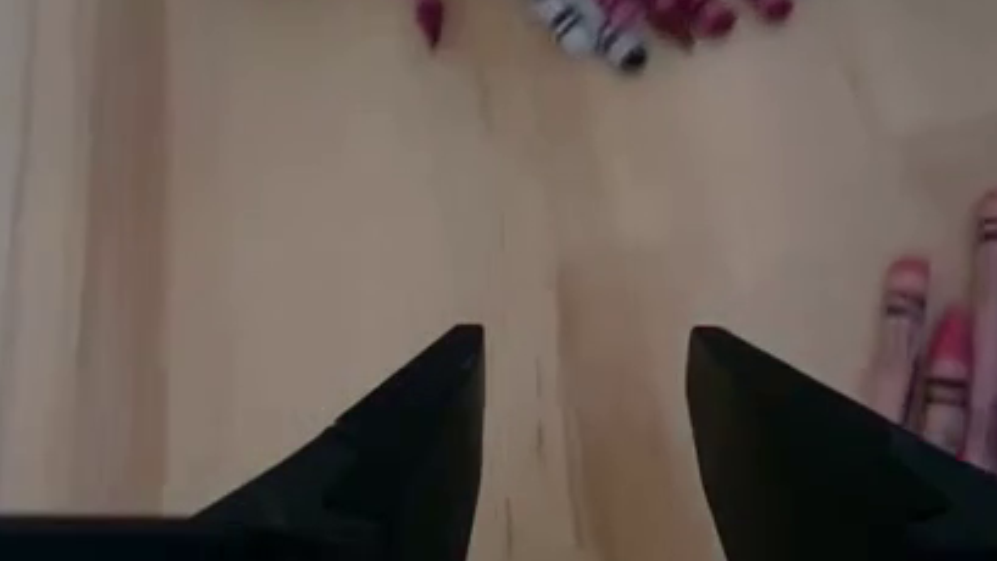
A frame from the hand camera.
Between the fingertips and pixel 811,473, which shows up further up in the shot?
the fingertips
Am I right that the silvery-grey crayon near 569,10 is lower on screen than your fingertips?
no
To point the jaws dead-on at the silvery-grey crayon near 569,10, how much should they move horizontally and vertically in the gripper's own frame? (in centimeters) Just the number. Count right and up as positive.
0.2, 3.7
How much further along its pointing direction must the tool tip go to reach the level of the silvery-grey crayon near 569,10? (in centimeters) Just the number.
13.4
